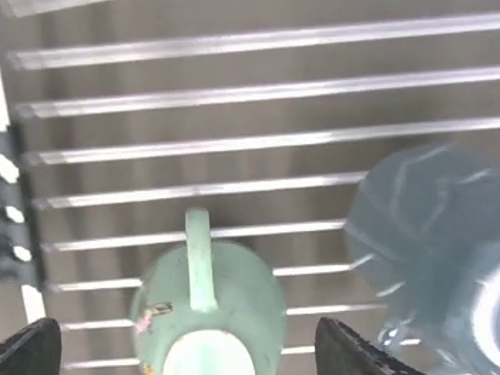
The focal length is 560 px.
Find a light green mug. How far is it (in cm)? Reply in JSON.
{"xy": [208, 305], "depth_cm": 25.5}
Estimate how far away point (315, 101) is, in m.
0.317
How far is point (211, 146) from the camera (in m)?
0.324
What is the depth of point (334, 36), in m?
0.306
